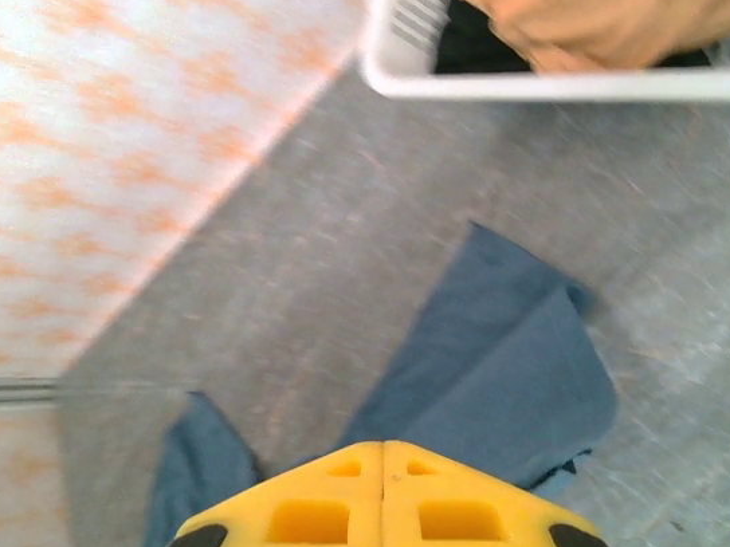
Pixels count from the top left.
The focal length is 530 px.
The vector from the point at (x=460, y=8) to the white basket at (x=554, y=83) has a length of 12.6 cm.
Looking at the point at (x=587, y=507) and the white basket at (x=554, y=83), the one further back is the point at (x=587, y=507).
The scene depth at the point at (x=205, y=335) is 61.3 cm.
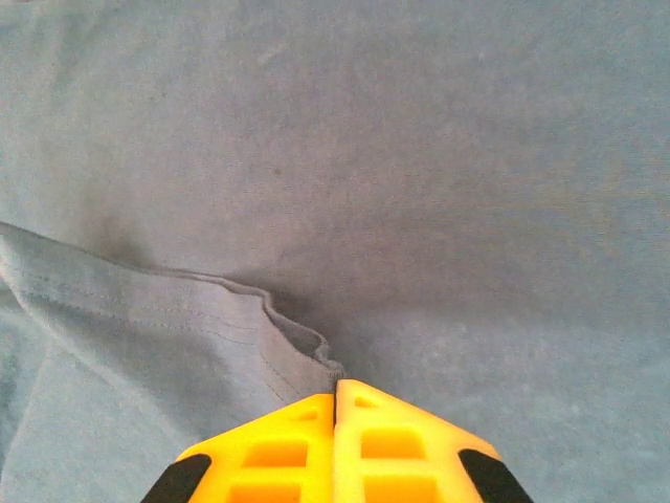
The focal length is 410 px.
The vector from the stitched hem at (x=209, y=325) to the point at (x=602, y=133) has a length of 14.3 cm.
Looking at the point at (x=321, y=178) and the point at (x=99, y=119), the one further back is the point at (x=99, y=119).
The scene depth at the stitched hem at (x=209, y=325) is 15.8 cm.
